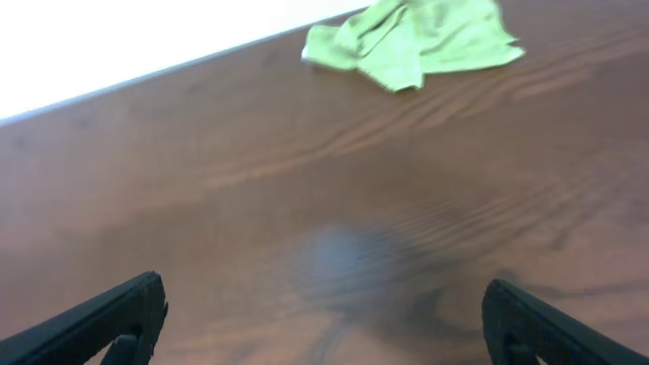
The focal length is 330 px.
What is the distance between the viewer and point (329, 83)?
1.571ft

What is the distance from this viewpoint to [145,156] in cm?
45.7

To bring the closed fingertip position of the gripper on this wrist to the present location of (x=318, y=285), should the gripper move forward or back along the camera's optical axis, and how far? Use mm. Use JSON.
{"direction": "forward", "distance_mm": 195}

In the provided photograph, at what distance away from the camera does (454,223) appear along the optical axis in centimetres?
30.1

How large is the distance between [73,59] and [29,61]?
0.07 m

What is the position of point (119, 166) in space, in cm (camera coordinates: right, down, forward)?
(-28.3, -2.0, 45.6)

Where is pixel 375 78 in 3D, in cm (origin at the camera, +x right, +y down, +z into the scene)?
(7.3, -13.8, 44.3)

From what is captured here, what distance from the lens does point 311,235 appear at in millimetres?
323

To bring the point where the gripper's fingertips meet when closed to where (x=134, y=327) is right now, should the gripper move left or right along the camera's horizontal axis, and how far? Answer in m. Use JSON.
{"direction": "left", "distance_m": 0.047}

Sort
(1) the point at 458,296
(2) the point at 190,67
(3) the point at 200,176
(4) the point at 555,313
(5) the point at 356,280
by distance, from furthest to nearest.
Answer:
(2) the point at 190,67
(3) the point at 200,176
(5) the point at 356,280
(1) the point at 458,296
(4) the point at 555,313

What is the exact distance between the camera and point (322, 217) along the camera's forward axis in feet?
1.10

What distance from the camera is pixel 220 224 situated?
0.35m

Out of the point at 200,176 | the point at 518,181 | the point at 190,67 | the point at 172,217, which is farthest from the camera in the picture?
the point at 190,67

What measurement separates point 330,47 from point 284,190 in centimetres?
25.2

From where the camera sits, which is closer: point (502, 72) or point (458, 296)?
point (458, 296)

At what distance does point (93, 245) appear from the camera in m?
0.37

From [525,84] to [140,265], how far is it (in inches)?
19.17

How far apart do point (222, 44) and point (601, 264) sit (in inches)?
24.91

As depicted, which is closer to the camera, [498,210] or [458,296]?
[458,296]

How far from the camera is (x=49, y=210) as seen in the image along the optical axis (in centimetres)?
42.6

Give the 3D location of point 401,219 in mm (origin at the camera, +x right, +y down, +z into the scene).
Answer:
(76, 37, 315)

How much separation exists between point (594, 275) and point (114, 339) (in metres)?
0.31

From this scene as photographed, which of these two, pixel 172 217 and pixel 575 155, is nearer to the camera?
pixel 575 155

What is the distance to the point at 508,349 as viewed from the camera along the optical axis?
8.3cm

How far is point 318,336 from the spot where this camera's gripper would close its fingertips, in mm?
190

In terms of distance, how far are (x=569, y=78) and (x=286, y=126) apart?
13.77 inches

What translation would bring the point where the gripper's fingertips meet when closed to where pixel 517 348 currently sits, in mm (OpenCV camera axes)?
(49, 7, -14)
